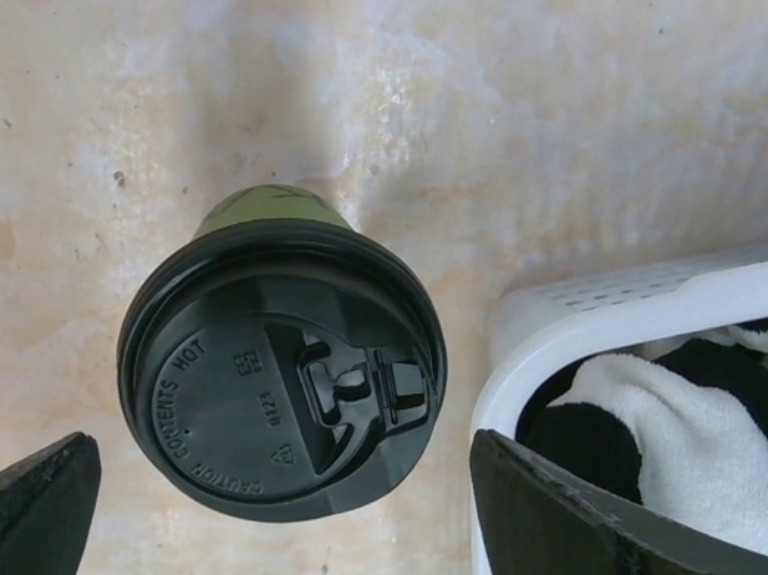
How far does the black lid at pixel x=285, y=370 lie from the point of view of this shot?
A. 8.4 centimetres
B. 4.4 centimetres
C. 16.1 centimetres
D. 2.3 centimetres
C.
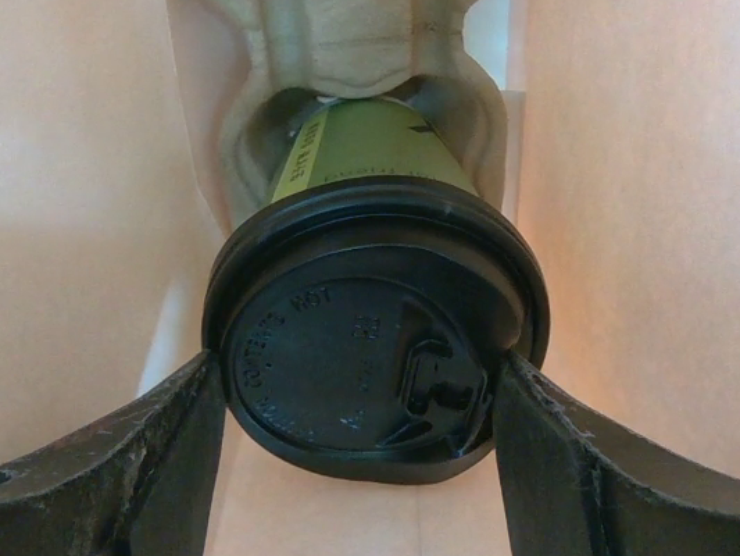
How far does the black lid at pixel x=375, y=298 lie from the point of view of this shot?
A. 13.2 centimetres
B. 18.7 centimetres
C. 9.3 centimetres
A.
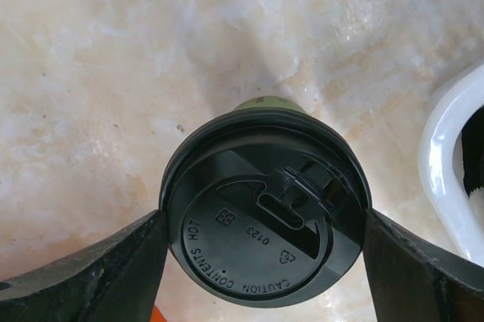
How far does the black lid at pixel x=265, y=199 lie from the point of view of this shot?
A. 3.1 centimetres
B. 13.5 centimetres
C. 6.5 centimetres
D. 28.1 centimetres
B.
